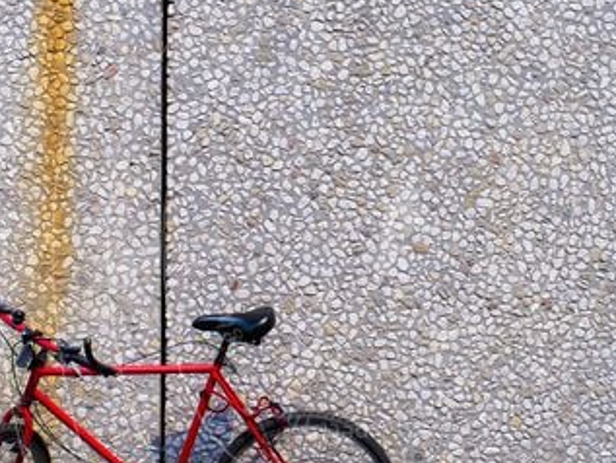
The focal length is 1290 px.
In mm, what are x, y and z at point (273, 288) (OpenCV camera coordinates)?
(-132, 220, 4969)

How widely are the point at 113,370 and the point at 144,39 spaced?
1.26m

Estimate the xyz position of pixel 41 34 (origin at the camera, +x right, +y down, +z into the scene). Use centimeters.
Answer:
(-100, -74, 500)

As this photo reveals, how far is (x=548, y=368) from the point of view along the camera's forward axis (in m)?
4.95

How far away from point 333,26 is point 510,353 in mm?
1423

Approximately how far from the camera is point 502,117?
16.2 ft

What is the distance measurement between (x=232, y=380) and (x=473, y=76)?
1486 mm

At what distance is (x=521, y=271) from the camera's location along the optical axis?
4.95 metres

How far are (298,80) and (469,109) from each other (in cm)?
66

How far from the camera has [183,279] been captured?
4.99 meters

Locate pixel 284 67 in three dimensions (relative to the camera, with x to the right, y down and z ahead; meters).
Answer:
(-0.09, -0.62, 4.96)

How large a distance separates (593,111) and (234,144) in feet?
4.53

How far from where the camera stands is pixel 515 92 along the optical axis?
4.93 meters

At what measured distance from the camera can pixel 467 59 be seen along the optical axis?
4935 mm

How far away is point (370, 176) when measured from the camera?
4.95m

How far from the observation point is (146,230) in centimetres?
499

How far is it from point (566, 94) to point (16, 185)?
2.13m

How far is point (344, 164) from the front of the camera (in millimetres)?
4958
